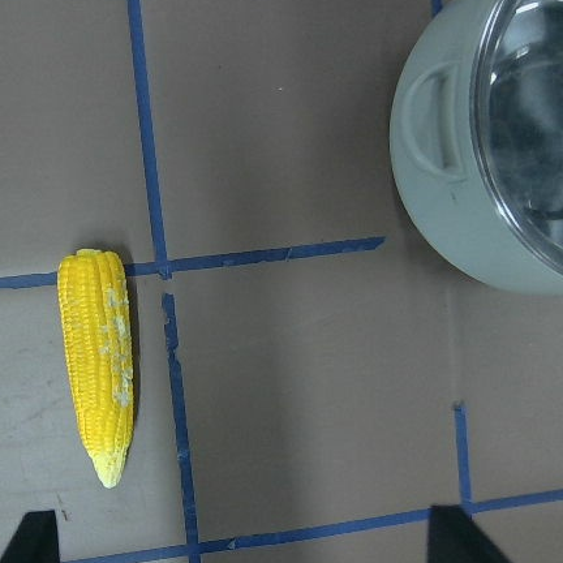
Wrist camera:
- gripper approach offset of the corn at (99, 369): 0.292m.
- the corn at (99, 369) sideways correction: 0.081m left.
